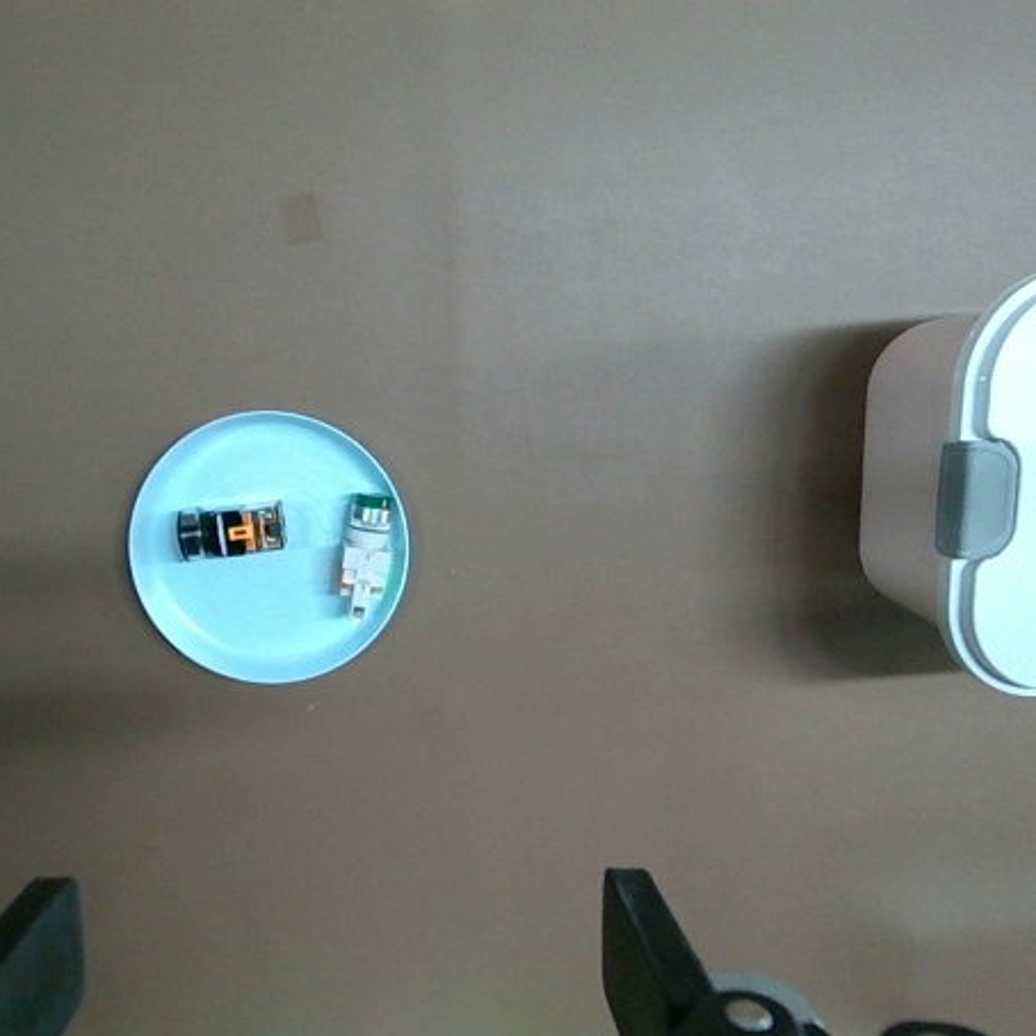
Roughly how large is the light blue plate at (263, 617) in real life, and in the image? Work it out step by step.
Physical size ≈ 18.6 cm
Edges: (128, 547), (407, 547)
Size in the image = 407 − 128 = 279 px
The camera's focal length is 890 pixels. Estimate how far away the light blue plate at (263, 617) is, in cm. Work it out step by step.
Depth = focal length × physical size / size in the image = 890 × 18.6 / 279 = 59.3 cm
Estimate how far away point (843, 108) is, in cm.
57.3
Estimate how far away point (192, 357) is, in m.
0.58
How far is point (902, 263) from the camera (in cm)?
59.6
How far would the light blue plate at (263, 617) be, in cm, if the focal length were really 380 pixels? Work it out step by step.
Depth = focal length × physical size / size in the image = 380 × 18.6 / 279 = 25.3 cm
